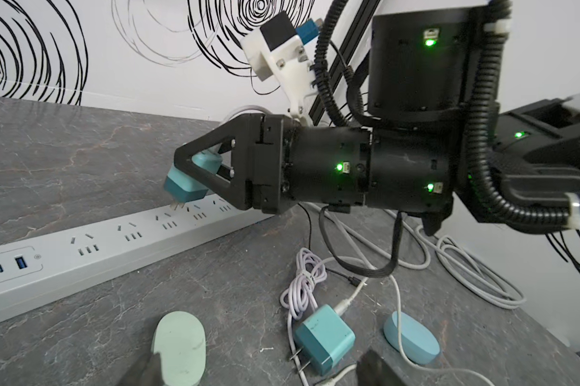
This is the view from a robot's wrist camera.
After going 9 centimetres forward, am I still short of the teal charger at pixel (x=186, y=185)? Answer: yes
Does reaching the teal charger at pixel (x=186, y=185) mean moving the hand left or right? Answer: left
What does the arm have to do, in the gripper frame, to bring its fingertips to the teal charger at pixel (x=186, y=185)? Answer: left by 6.0 centimetres, down by 4.3 centimetres and forward by 18.0 centimetres
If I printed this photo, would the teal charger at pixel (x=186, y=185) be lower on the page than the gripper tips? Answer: no
